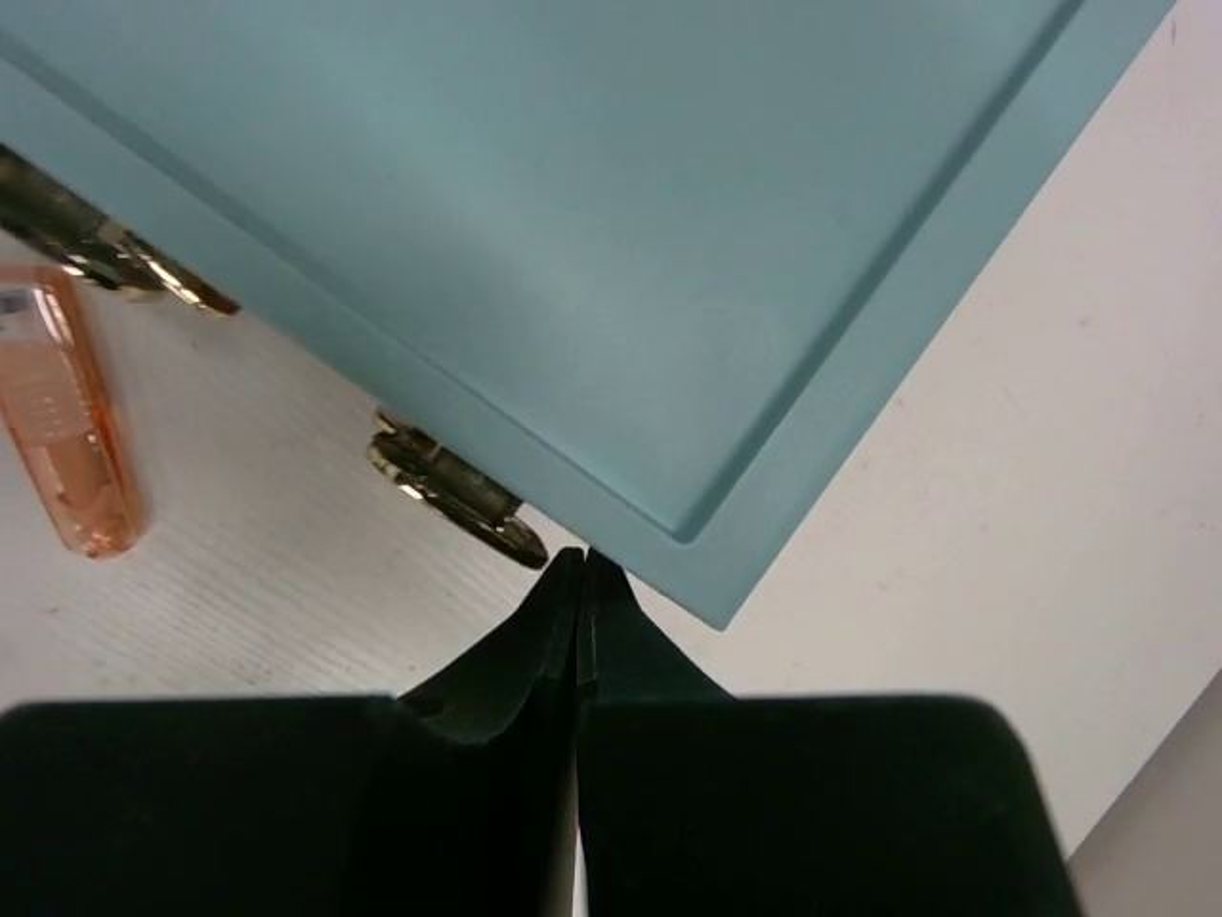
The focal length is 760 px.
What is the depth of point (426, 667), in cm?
26.3
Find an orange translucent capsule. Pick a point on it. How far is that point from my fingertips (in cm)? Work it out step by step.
Where the fingertips would meet: pixel (588, 562), depth ≈ 14.9 cm
Orange translucent capsule: pixel (52, 392), depth ≈ 21.0 cm
Forward = object depth − fingertip depth = 21.0 − 14.9 = 6.1 cm
Right of the fingertips ≈ -15.3 cm
Down from the fingertips ≈ -3.9 cm
Distance = √(forward² + right² + down²) = √(6.1² + (-15.3)² + (-3.9)²) = 16.9 cm
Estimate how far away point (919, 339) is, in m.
0.122
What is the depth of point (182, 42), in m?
0.092
